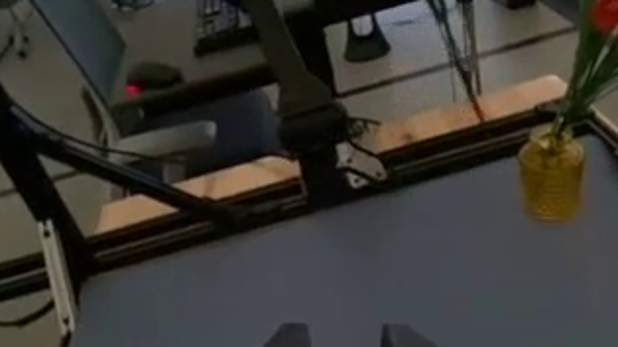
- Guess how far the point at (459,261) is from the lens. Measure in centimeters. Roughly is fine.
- 74 centimeters
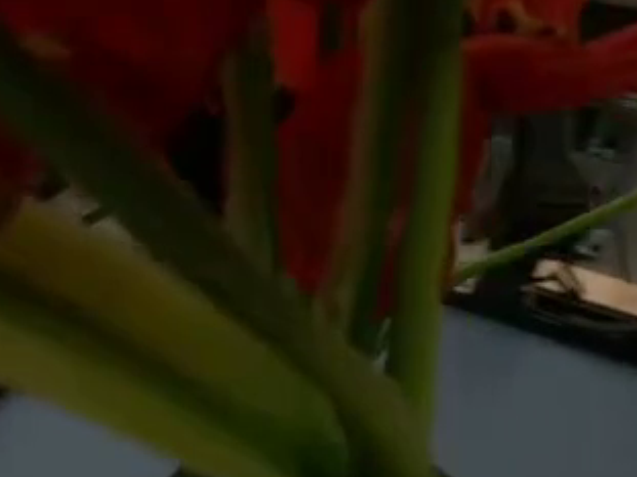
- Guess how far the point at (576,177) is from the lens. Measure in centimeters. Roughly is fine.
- 70 centimeters
